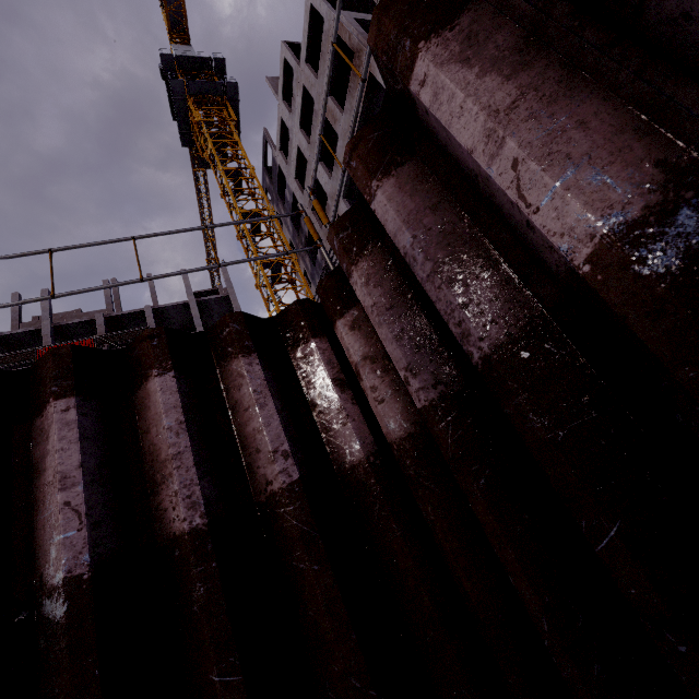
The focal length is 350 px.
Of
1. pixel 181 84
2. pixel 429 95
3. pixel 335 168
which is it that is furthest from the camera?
pixel 181 84

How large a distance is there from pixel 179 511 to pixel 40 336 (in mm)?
40204

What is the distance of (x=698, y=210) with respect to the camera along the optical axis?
0.72 metres

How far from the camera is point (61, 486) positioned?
5.58 ft

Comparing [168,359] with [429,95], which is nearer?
[429,95]

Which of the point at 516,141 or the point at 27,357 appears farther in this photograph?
the point at 27,357

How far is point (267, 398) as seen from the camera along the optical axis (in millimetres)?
2160

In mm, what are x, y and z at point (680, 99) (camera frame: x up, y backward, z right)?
(525, -736, 698)

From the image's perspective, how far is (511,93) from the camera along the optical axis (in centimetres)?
97

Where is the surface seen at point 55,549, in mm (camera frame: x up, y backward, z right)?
(-916, -1597, -1345)

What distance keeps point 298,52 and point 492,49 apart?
3240 cm

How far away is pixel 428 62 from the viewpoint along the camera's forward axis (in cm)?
113

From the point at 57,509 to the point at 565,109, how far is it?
8.17 ft

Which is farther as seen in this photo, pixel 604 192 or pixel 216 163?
pixel 216 163

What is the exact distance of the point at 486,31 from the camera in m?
1.04

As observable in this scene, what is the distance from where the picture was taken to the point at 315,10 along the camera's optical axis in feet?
67.8

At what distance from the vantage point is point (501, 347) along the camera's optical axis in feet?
3.88

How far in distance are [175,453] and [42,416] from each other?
76cm

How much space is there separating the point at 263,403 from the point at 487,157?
1704 mm

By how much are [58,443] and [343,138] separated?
2242cm

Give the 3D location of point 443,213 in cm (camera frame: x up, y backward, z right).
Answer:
(54, -138, 37)

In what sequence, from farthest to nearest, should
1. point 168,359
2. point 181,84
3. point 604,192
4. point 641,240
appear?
point 181,84, point 168,359, point 604,192, point 641,240

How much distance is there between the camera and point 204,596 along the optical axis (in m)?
1.60
